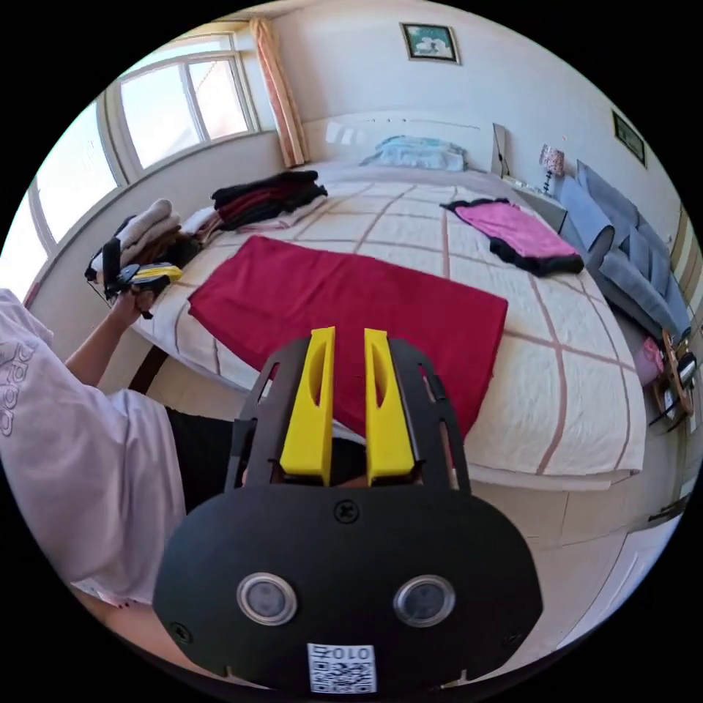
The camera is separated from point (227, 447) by 0.273 metres.
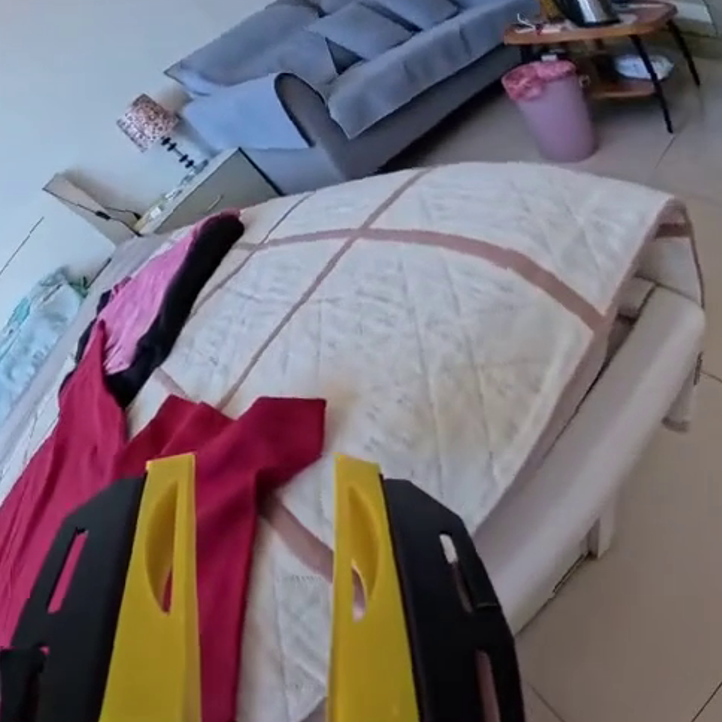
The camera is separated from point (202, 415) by 0.269 metres.
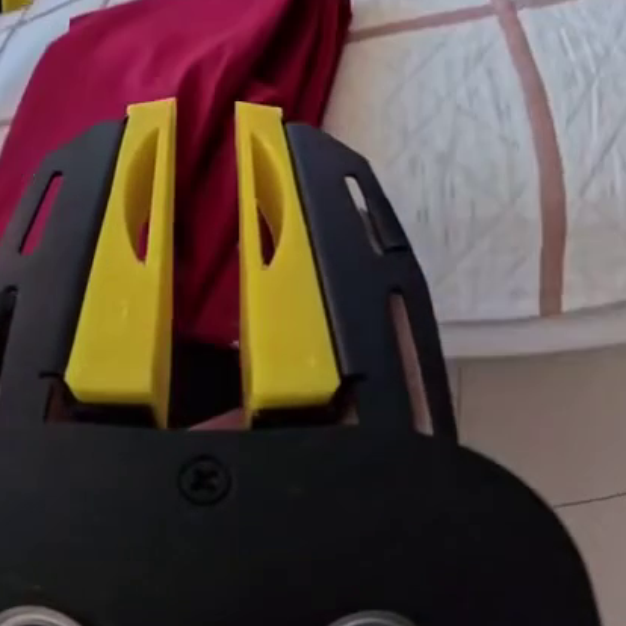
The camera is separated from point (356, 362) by 0.073 metres.
